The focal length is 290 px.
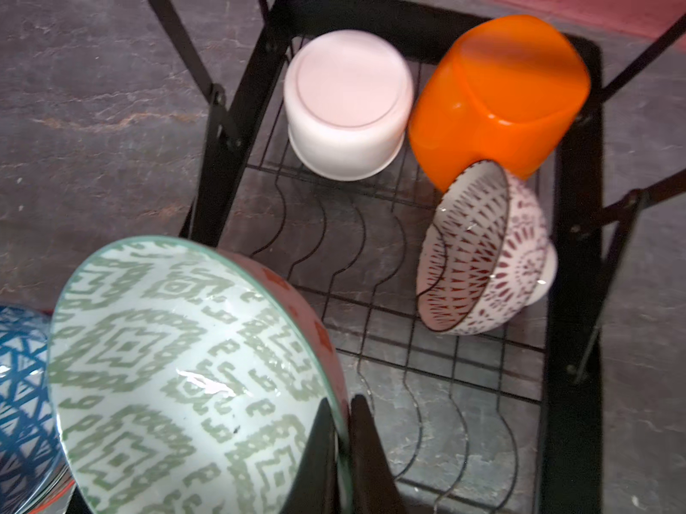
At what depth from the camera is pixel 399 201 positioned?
274 mm

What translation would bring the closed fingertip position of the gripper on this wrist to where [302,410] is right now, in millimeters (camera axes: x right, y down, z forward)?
(-15, 14, 32)

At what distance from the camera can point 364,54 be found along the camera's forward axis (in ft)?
0.73

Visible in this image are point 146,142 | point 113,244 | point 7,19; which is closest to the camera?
point 113,244

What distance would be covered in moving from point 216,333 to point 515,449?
9.39 inches

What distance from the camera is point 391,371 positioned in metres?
0.24

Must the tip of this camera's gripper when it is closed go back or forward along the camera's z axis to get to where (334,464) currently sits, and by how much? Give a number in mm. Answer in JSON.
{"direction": "back", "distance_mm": 28}

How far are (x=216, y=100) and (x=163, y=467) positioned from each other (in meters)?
0.19

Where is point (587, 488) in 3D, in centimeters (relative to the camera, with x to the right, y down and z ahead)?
(14.5, 12.9, 17.7)

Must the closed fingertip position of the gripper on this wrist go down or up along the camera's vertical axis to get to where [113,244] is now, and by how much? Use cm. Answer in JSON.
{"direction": "up", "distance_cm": 5.2}

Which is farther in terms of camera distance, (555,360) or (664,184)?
(555,360)

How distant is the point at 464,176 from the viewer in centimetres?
21.7

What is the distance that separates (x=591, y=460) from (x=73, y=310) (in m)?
0.27

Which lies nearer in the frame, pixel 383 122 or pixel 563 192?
pixel 383 122

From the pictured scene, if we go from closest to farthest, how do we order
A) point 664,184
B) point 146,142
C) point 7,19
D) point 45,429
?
point 664,184 → point 45,429 → point 146,142 → point 7,19

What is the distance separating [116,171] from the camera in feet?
0.93

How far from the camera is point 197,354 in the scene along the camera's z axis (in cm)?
14.0

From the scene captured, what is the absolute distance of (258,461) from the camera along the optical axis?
0.13 meters

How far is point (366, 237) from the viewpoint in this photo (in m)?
0.27

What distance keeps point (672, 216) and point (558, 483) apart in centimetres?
26.1

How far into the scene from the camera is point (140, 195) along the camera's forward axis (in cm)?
27.8

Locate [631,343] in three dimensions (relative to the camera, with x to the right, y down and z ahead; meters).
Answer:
(0.247, 0.069, 0.254)

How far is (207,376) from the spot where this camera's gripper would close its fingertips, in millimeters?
79

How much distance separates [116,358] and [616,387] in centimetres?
35.0

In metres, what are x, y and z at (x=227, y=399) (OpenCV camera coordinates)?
(-0.056, 0.065, 0.141)

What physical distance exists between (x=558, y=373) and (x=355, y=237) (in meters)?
0.18

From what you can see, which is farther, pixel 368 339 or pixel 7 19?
pixel 7 19
